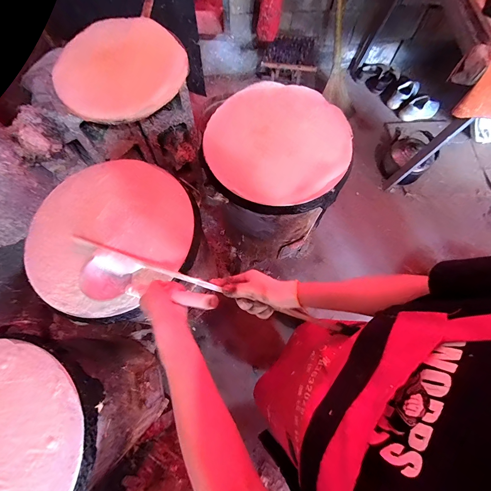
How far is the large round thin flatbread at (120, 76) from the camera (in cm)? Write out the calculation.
Edge pixels: (51, 72), (188, 71)
Real span ≈ 40.3 cm
Span in pixels = sqrt((188 - 51)^2 + (72 - 71)^2) = 137 px
Focal length ≈ 270 px
Depth = focal length * real span / span in pixels = 270 * 40.3 / 137 = 79.4 cm
